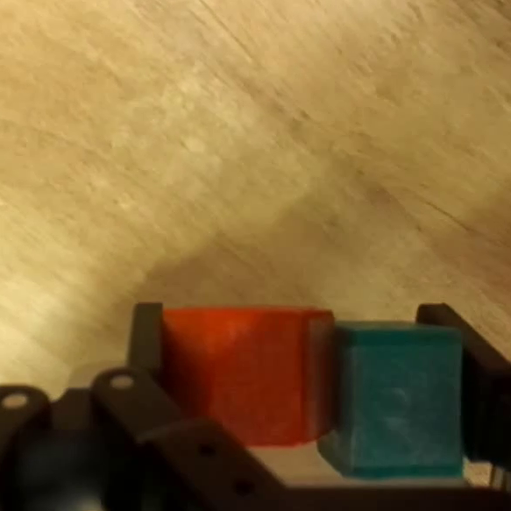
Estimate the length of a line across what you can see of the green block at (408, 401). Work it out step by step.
Real span ≈ 2.7 cm
Opposite edges: (336, 401), (461, 401)
Span in the image = 461 - 336 = 125 px
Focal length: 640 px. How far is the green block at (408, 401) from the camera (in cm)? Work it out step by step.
Depth = focal length · real span / span in the image = 640 · 2.7 / 125 = 13.8 cm
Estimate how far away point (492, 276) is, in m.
0.207
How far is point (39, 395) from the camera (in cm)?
11.5
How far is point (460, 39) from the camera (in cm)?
19.2
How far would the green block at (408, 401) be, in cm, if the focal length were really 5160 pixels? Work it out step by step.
Depth = focal length · real span / span in the image = 5160 · 2.7 / 125 = 111.5 cm
